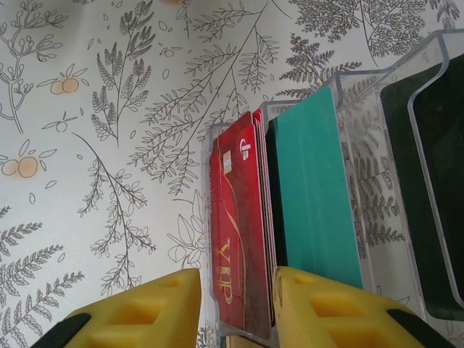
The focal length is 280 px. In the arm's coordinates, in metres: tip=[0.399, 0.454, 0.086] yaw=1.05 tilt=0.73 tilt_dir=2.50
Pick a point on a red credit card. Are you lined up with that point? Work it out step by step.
Red credit card: pixel (243, 225)
Spot straight below the gripper: (228, 275)
Error right in the image ≈ 0.006 m
Error up in the image ≈ 0.020 m
Image right, in the arm's axes = (cos(yaw), sin(yaw)) = (cos(1.05), sin(1.05)) = (0.498, 0.867)
Image up, in the arm's axes = (-sin(yaw), cos(yaw)) = (-0.867, 0.498)
Move = error right × image right + error up × image up = 0.006 × (0.498, 0.867) + 0.020 × (-0.867, 0.498) = (-0.014, 0.015) m
Target = tip + move = (0.399, 0.454) + (-0.014, 0.015) = (0.385, 0.469) m
Distance to move = √((-0.014)² + 0.015²) = 0.021 m
Lined up (within 0.02 m)? 0.021 ≥ 0.02, so no
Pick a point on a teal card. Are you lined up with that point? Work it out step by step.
Teal card: pixel (312, 188)
Spot straight below the gripper: (228, 275)
Error right in the image ≈ 0.031 m
Error up in the image ≈ 0.033 m
Image right, in the arm's axes = (cos(yaw), sin(yaw)) = (cos(1.05), sin(1.05)) = (0.498, 0.867)
Image up, in the arm's axes = (-sin(yaw), cos(yaw)) = (-0.867, 0.498)
Move = error right × image right + error up × image up = 0.031 × (0.498, 0.867) + 0.033 × (-0.867, 0.498) = (-0.013, 0.043) m
Target = tip + move = (0.399, 0.454) + (-0.013, 0.043) = (0.386, 0.497) m
Distance to move = √((-0.013)² + 0.043²) = 0.045 m
Lined up (within 0.02 m)? 0.045 ≥ 0.02, so no
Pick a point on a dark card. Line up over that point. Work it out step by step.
Dark card: pixel (451, 167)
Spot straight below the gripper: (228, 275)
Error right in the image ≈ 0.067 m
Error up in the image ≈ 0.034 m
Image right, in the arm's axes = (cos(yaw), sin(yaw)) = (cos(1.05), sin(1.05)) = (0.498, 0.867)
Image up, in the arm's axes = (-sin(yaw), cos(yaw)) = (-0.867, 0.498)
Move = error right × image right + error up × image up = 0.067 × (0.498, 0.867) + 0.034 × (-0.867, 0.498) = (0.004, 0.075) m
Target = tip + move = (0.399, 0.454) + (0.004, 0.075) = (0.403, 0.529) m
Distance to move = √(0.004² + 0.075²) = 0.075 m
Already lined up (within 0.02 m)? 0.075 ≥ 0.02, so no
